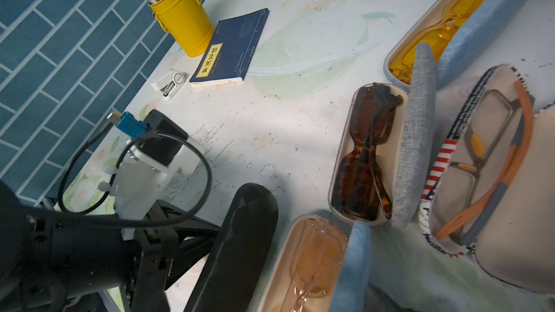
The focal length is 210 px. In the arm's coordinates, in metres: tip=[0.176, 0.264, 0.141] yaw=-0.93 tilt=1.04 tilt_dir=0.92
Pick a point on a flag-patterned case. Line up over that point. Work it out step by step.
Flag-patterned case: pixel (439, 166)
Going straight down, the gripper lands at: (319, 302)
Offset right in the image ≈ 0.108 m
Offset up in the image ≈ 0.086 m
Image right, in the arm's axes = (cos(yaw), sin(yaw)) = (cos(-0.93), sin(-0.93)) = (0.598, -0.802)
Image up, in the arm's axes = (-sin(yaw), cos(yaw)) = (0.802, 0.598)
Move = offset right * image right + offset up * image up = 0.108 * (0.598, -0.802) + 0.086 * (0.802, 0.598) = (0.134, -0.035) m
Target = tip + move = (0.176, 0.264) + (0.134, -0.035) = (0.310, 0.229) m
Length of the move = sqrt(0.134^2 + (-0.035)^2) = 0.138 m
Lined up already (within 0.02 m)? 0.138 >= 0.02, so no
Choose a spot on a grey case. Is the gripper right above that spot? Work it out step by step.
Grey case: pixel (416, 127)
Going straight down, the gripper lands at: (319, 302)
Offset right in the image ≈ 0.095 m
Offset up in the image ≈ 0.104 m
Image right, in the arm's axes = (cos(yaw), sin(yaw)) = (cos(-0.93), sin(-0.93)) = (0.598, -0.802)
Image up, in the arm's axes = (-sin(yaw), cos(yaw)) = (0.802, 0.598)
Move = offset right * image right + offset up * image up = 0.095 * (0.598, -0.802) + 0.104 * (0.802, 0.598) = (0.140, -0.014) m
Target = tip + move = (0.176, 0.264) + (0.140, -0.014) = (0.316, 0.250) m
Length of the move = sqrt(0.140^2 + (-0.014)^2) = 0.141 m
Lined up (within 0.02 m)? 0.141 >= 0.02, so no
